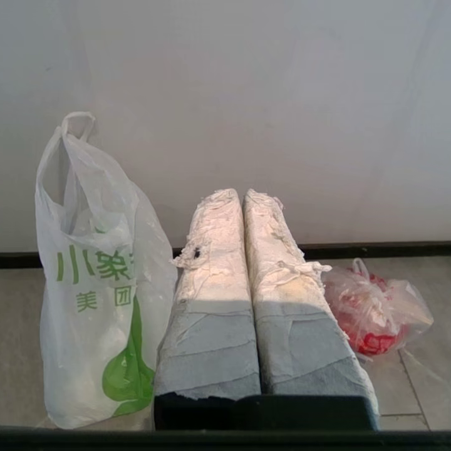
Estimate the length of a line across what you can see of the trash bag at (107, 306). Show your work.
True span ~ 42.6 cm
Edge pixels: (102, 151), (112, 416)
Apparent span = sqrt((112 - 102)**2 + (416 - 151)**2) = 265 px
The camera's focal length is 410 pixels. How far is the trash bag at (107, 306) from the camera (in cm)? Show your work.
Distance = focal length * true span / apparent span = 410 * 42.6 / 265 = 65.9 cm
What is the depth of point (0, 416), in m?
0.70
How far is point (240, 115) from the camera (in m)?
0.69
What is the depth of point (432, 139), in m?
0.74
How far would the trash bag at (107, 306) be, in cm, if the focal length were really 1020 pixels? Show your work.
Distance = focal length * true span / apparent span = 1020 * 42.6 / 265 = 164.0 cm
